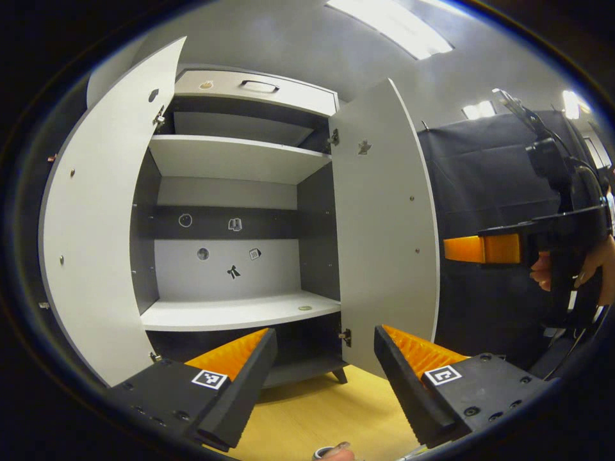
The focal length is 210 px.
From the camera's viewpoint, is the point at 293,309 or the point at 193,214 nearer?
the point at 293,309

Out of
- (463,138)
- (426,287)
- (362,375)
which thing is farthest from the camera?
(463,138)

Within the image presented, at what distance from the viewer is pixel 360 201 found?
0.426 m

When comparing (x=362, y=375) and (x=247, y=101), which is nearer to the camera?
(x=247, y=101)

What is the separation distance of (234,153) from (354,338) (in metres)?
0.610

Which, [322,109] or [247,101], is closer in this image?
[247,101]

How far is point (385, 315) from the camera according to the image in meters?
0.349

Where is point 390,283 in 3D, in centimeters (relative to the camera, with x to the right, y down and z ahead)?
(15.4, 11.3, 34.7)

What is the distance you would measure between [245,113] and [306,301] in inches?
25.58

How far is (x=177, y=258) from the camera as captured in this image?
1.783 ft

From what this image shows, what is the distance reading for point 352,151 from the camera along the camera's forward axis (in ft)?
1.459

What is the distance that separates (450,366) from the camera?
0.059m

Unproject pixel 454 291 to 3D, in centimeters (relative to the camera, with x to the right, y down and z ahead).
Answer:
(90.2, 42.6, 97.7)

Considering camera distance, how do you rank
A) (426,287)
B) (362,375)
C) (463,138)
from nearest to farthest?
(426,287) → (362,375) → (463,138)

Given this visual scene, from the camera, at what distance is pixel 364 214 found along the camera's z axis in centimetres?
41.4

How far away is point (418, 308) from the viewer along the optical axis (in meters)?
0.286

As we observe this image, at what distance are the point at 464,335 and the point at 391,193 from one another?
1304mm

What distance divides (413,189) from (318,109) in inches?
16.80

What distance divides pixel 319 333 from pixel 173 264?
525 millimetres

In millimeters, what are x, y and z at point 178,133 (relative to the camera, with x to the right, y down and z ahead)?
(-465, -389, 545)

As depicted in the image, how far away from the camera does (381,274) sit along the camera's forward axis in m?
0.368

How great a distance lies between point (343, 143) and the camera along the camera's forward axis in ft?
1.548

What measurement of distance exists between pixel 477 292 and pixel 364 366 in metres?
1.039
